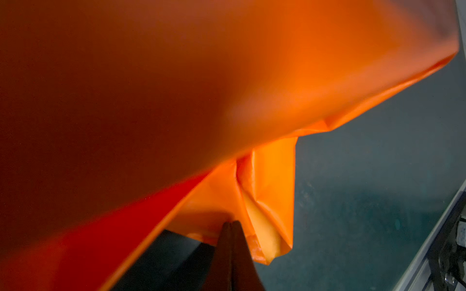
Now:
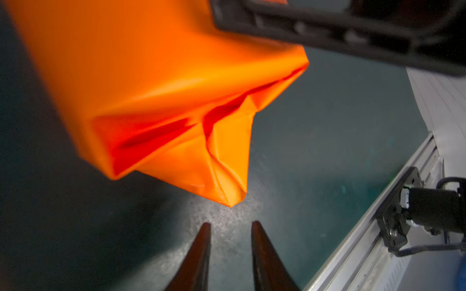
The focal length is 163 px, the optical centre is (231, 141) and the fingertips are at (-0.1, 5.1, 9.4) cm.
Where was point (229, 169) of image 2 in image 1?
[266, 210]
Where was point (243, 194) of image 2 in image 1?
[282, 245]
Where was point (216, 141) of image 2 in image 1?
[253, 172]
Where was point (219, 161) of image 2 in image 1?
[256, 200]
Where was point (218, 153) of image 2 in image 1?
[255, 189]
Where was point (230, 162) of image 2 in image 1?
[270, 201]
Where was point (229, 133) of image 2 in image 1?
[270, 160]
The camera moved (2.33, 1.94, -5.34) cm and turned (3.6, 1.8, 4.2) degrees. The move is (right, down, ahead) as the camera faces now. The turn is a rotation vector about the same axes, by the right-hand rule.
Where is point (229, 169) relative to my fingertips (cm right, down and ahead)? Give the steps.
In image 1: (266, 210)
Lens distortion: small
Without the rotation = (266, 210) rotated by (-3.6, -1.8, -4.2) degrees = (267, 219)
Shift in y = 219 - 169 = 50 px
Pixels from centre = 219 - 141 = 78 px
Depth = (focal length * move down - pixels from centre * move ahead) / shift = (163 * 1.94 - 78 * (-5.34)) / 50 = (316.22 - (-416.52)) / 50 = 732.74 / 50 = 14.7 cm
Right of the camera ≈ -0.2 cm
Down from the camera ≈ 2.3 cm
Offset = (right, down, depth) - fingertips = (-0.2, 2.3, 14.7) - (-0.1, 5.1, 9.4) = (-0.1, -2.8, 5.3) cm
Would closing now pinch that exact spot? no
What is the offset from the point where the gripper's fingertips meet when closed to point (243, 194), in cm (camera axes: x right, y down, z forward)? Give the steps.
In image 1: (282, 245)
Lens distortion: small
Without the rotation = (282, 245) rotated by (-3.6, -1.8, -4.2) degrees = (287, 255)
Shift in y = 255 - 194 = 61 px
Pixels from centre = 255 - 141 = 114 px
Depth = (focal length * move down - pixels from centre * move ahead) / shift = (163 * 1.94 - 114 * (-5.34)) / 61 = (316.22 - (-608.76)) / 61 = 924.98 / 61 = 15.2 cm
Right of the camera ≈ 1.1 cm
Down from the camera ≈ 4.6 cm
Offset = (right, down, depth) - fingertips = (1.1, 4.6, 15.2) - (-0.1, 5.1, 9.4) = (1.2, -0.5, 5.8) cm
Would closing now pinch that exact spot? no
